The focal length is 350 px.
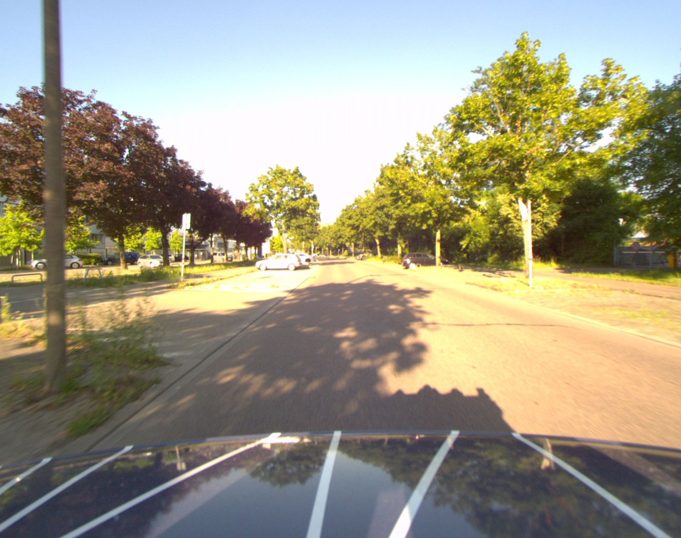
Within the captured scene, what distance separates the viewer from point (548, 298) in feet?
39.5

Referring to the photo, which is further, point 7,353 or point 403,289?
point 403,289

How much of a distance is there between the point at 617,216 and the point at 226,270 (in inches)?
1323

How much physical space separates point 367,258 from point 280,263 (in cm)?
3142

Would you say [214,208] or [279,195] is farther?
[214,208]

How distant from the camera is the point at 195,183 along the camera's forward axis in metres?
37.7

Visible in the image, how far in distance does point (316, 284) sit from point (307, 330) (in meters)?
10.7

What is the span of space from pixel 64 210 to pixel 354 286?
1733 centimetres

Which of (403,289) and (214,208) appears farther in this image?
(214,208)

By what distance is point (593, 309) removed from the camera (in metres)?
9.85

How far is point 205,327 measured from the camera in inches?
316

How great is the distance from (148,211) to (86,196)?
6952 mm

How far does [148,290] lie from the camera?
46.6ft

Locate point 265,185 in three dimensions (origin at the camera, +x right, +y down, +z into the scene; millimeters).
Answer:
(-7158, -7938, 32633)

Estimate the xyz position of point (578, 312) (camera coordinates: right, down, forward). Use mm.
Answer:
(6403, 1159, 9447)

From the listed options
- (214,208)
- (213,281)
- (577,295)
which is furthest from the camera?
(214,208)

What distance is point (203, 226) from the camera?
39.1 metres

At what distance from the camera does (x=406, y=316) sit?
29.2 feet

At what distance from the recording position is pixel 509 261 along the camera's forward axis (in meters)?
30.0

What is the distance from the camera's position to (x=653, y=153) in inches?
755

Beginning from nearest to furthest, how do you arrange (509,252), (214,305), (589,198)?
(214,305) → (589,198) → (509,252)

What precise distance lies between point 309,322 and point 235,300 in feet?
15.3

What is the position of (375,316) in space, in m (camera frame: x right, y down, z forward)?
(0.89, 1.23, 9.03)
